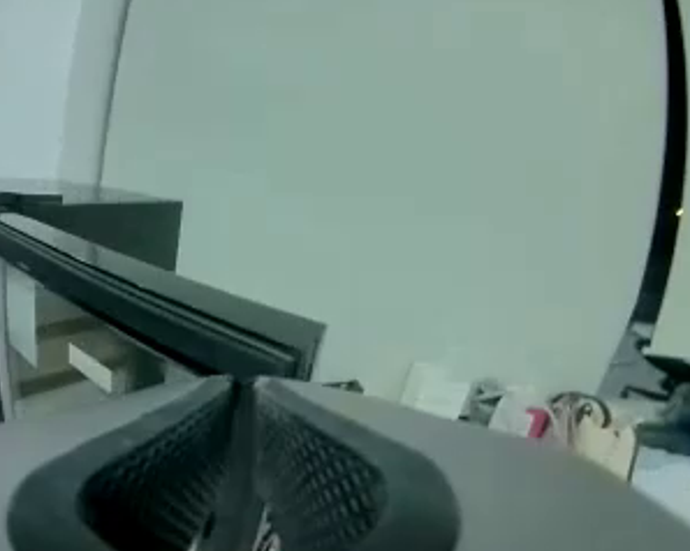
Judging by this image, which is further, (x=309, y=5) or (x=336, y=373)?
(x=336, y=373)

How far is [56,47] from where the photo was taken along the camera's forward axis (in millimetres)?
671

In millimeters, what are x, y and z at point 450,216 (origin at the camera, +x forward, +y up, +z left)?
(945, 148, -281)

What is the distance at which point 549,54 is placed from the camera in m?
0.813

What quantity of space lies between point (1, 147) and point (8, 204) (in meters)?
1.026

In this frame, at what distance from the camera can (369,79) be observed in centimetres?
85.6

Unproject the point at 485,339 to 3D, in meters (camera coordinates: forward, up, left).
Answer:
(1.031, -0.184, -0.396)

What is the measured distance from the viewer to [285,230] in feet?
3.176

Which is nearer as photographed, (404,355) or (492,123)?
(492,123)

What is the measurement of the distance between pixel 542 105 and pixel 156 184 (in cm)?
114.0

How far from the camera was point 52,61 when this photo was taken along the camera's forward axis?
0.685 m

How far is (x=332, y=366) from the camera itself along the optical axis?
106.1 cm

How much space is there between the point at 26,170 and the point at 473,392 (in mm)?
1528

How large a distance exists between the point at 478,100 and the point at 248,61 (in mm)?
639

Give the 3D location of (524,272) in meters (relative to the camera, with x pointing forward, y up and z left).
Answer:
(0.973, -0.003, -0.489)

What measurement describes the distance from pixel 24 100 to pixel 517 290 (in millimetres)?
1641

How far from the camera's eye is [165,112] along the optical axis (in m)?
0.890

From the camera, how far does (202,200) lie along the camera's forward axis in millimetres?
956

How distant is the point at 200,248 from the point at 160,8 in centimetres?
81.4

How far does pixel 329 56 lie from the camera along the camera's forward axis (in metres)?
0.840
